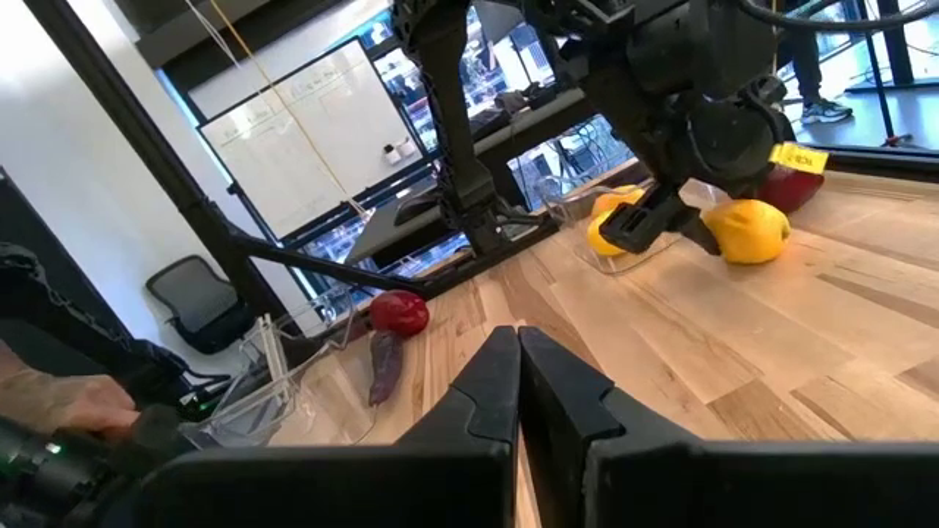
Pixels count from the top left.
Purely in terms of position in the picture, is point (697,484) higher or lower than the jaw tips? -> lower
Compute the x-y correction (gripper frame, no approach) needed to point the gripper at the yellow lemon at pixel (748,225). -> 0.224 m to the right, then 0.057 m down
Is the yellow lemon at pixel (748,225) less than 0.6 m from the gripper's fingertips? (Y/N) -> Y
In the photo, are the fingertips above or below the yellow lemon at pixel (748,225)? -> below
